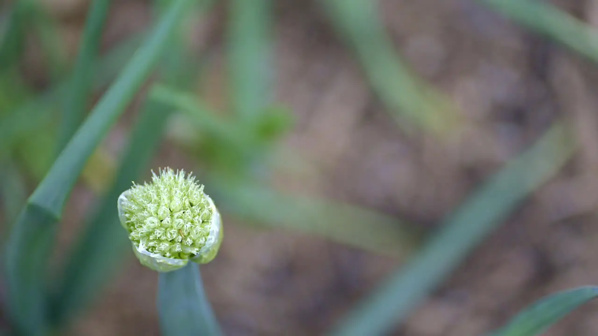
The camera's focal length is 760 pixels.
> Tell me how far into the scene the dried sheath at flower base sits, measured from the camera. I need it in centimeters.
20.3
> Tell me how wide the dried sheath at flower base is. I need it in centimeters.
2.9
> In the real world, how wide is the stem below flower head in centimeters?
1.5
